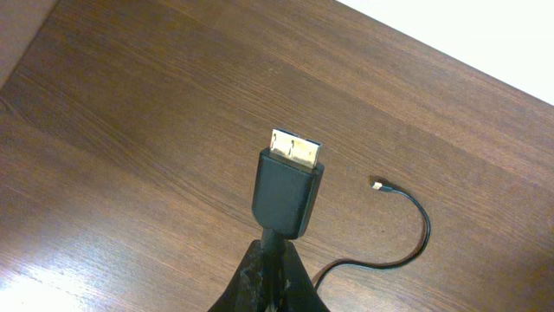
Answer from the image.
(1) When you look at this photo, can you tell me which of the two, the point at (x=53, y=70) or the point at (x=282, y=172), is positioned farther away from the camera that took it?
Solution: The point at (x=53, y=70)
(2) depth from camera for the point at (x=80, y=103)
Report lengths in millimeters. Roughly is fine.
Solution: 453mm
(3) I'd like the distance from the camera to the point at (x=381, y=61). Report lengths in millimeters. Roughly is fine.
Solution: 490mm
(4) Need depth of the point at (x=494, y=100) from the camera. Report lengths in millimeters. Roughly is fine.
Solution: 494mm
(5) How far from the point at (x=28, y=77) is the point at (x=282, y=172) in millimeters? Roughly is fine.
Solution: 568mm
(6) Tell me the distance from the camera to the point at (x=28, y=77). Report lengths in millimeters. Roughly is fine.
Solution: 453mm
